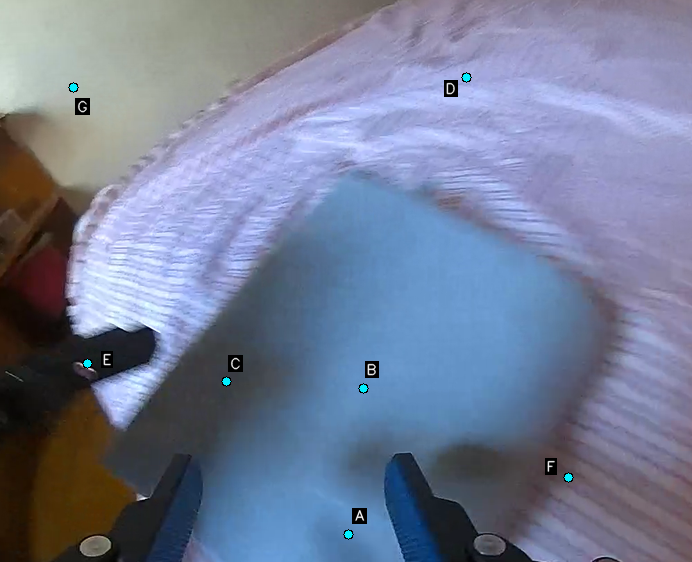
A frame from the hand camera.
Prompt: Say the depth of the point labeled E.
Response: Somewhere near 142 mm.

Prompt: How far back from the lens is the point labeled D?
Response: 372 mm, roughly.

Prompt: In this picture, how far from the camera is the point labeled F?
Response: It's roughly 130 mm from the lens.

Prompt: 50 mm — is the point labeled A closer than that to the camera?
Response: no

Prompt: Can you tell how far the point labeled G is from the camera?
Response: The depth is 1160 mm.

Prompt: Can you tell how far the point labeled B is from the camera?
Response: It's about 161 mm away.

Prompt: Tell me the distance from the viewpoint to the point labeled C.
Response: The depth is 183 mm.

